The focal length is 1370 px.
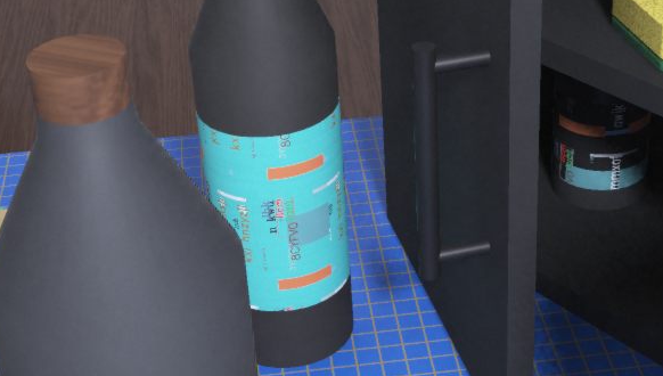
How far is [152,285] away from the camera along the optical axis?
422 mm

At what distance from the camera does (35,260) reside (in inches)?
16.62

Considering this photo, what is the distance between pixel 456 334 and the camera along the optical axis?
30.11 inches

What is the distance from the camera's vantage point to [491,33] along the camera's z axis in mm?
605

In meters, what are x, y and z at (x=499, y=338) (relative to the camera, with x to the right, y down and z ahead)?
(0.084, 0.075, 0.680)

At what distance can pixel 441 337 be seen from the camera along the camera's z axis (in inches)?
30.93

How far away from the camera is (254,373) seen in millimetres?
475

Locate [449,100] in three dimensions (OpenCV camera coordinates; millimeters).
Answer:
(60, -44, 692)

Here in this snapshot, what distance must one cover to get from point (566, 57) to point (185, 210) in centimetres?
34.1

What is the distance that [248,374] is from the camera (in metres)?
0.466

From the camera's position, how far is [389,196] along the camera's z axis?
0.873 m

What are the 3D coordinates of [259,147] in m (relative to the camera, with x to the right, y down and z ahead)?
(-0.037, -0.021, 0.695)

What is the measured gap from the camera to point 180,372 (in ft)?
1.422
